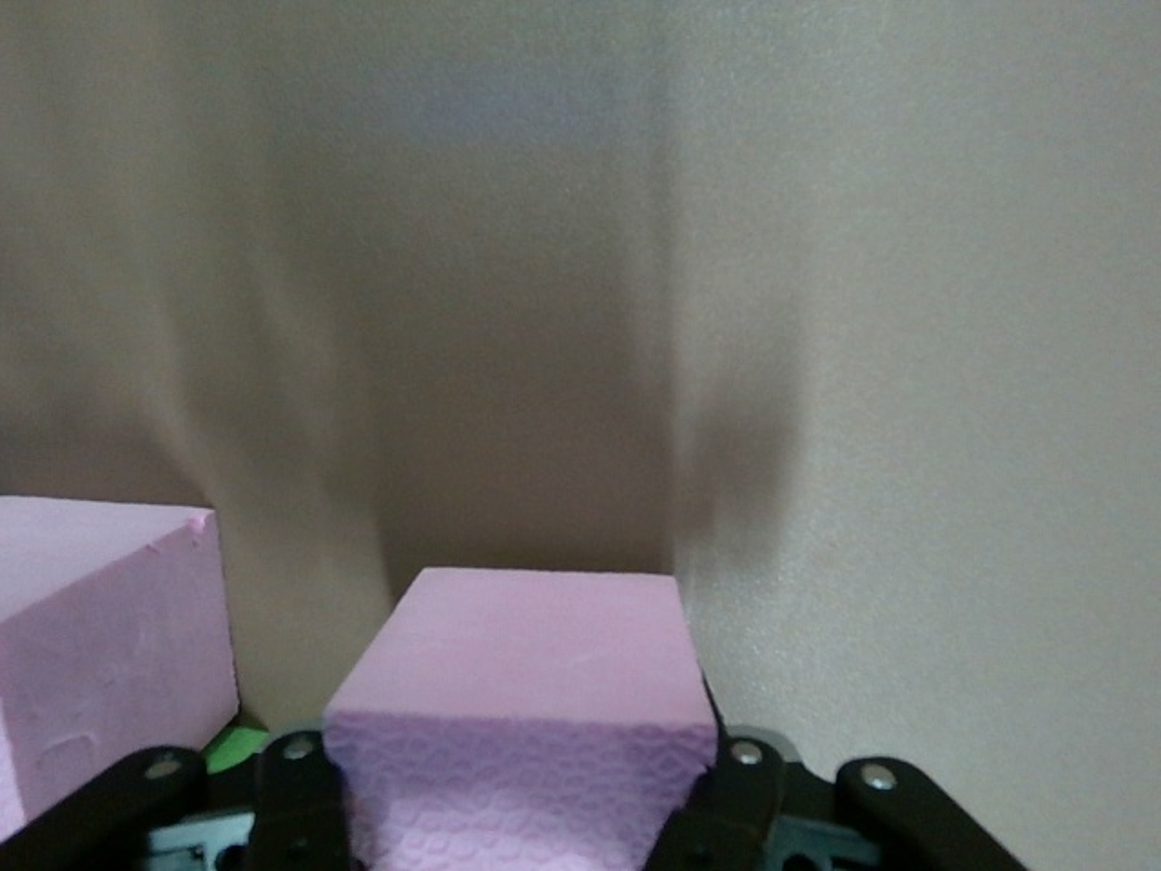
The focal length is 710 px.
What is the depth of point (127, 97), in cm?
15.3
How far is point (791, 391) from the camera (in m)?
0.157
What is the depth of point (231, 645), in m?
0.187
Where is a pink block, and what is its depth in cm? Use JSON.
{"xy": [521, 724], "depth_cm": 10.5}
